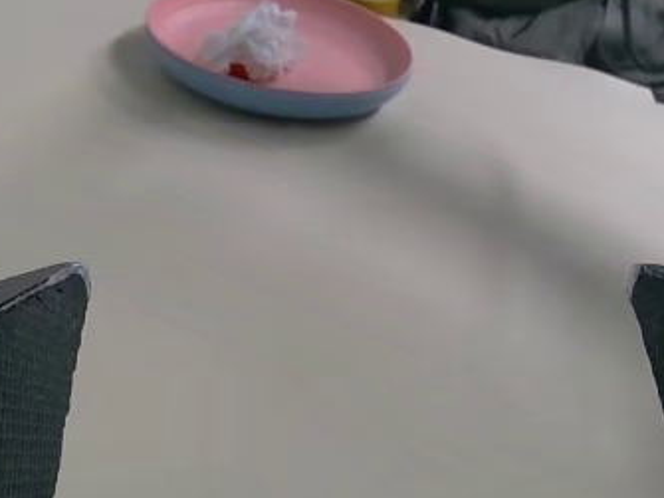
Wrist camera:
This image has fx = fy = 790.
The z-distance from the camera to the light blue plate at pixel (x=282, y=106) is 19.1 inches.
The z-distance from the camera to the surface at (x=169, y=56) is 19.1 inches.
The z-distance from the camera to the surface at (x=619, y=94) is 26.9 inches.
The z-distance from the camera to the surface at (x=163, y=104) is 19.2 inches.
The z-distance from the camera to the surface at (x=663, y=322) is 3.8 inches.
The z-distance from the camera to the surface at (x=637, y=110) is 25.9 inches.
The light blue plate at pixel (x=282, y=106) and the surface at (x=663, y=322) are 16.0 inches apart.
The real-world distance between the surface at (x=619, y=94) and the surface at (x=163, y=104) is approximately 16.0 inches.
